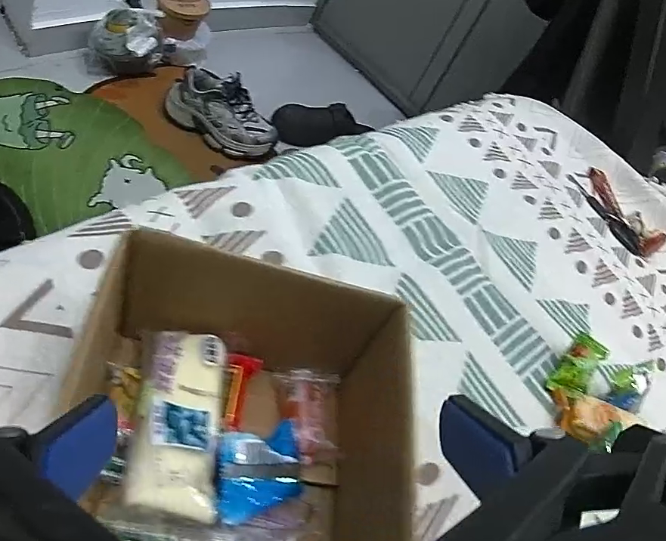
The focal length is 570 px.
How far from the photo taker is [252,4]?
4.939 feet

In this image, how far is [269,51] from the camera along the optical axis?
153.6 cm

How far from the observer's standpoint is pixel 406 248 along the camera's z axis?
475 mm

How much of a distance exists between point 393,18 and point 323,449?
1.477 meters

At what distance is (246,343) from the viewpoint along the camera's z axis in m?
0.326

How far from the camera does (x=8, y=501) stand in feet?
0.221

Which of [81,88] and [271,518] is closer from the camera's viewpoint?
[271,518]

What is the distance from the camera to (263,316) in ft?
1.014

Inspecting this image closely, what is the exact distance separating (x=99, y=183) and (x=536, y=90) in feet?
2.717

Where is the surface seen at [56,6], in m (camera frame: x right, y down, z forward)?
(-0.633, -0.622, 1.094)

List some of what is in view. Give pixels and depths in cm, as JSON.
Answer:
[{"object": "open box", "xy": [367, 369], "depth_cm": 31.7}, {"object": "blue packet", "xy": [254, 471], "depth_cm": 26.1}, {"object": "bed", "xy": [439, 218], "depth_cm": 52.0}, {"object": "green rug", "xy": [76, 150], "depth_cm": 100.0}, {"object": "red wrapper", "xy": [243, 381], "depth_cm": 32.3}, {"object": "long pale pack", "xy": [178, 430], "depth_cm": 25.7}]

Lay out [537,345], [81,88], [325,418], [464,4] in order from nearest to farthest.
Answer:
1. [325,418]
2. [537,345]
3. [81,88]
4. [464,4]

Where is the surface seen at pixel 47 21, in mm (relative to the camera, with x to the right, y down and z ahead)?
(-661, -592, 1109)

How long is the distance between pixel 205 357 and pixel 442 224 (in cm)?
29.1

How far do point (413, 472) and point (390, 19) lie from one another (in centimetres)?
153.4

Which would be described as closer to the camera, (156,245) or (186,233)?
(156,245)

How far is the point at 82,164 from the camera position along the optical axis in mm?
985

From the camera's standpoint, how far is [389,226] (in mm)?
486
